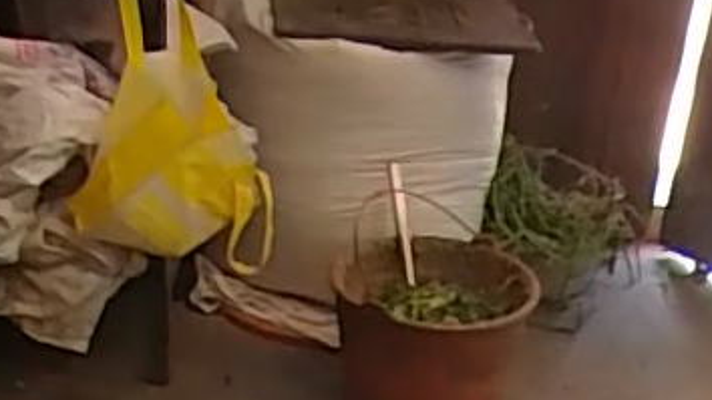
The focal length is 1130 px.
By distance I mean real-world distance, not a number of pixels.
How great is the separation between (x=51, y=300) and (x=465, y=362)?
0.660 m

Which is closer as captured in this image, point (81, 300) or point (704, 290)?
point (81, 300)

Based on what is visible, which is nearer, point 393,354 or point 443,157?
point 393,354

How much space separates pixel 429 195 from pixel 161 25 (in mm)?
685

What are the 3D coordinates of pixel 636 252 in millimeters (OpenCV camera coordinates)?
(612, 115, 2484)

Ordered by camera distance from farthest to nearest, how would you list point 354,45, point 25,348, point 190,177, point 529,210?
point 529,210 → point 354,45 → point 25,348 → point 190,177

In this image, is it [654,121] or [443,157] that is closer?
[443,157]

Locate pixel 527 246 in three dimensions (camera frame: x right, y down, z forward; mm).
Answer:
(333, 90, 2201)

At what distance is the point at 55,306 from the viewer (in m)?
1.786

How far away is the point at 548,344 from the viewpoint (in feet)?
6.781

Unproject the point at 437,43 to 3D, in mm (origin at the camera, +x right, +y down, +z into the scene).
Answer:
(145, -279, 2045)

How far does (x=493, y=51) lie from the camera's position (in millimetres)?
2055

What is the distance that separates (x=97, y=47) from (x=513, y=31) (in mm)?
704

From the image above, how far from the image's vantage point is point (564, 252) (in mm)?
2146

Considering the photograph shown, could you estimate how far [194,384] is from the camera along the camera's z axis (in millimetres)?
1904

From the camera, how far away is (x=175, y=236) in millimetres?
1716

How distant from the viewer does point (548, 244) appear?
7.184 ft

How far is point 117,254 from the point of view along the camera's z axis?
1.730m

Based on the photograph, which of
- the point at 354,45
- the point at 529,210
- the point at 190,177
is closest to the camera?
the point at 190,177

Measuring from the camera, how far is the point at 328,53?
201.6 cm

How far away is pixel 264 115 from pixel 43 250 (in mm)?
547

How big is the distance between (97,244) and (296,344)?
1.509 feet

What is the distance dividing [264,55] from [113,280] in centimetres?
52.9
